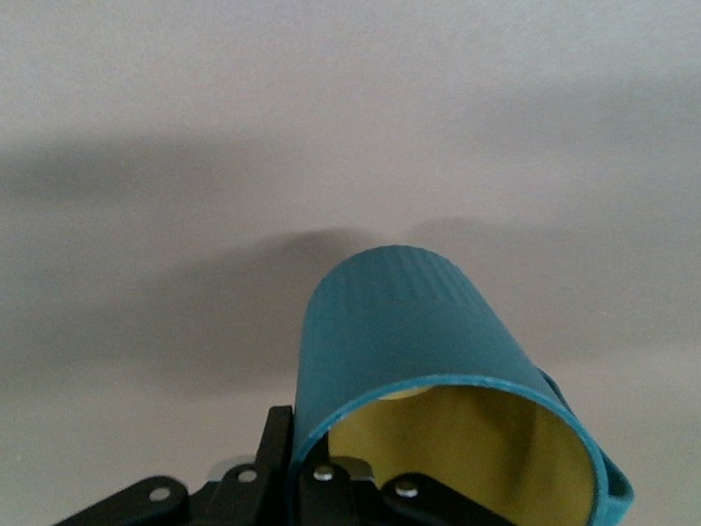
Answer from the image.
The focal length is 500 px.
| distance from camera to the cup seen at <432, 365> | 0.118 metres |
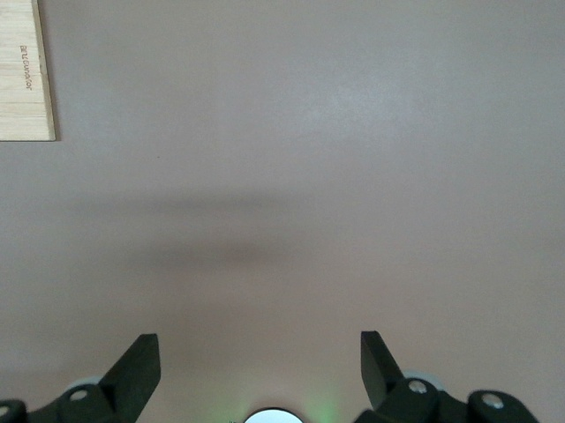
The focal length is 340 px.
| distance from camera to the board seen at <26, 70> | 0.576 metres |
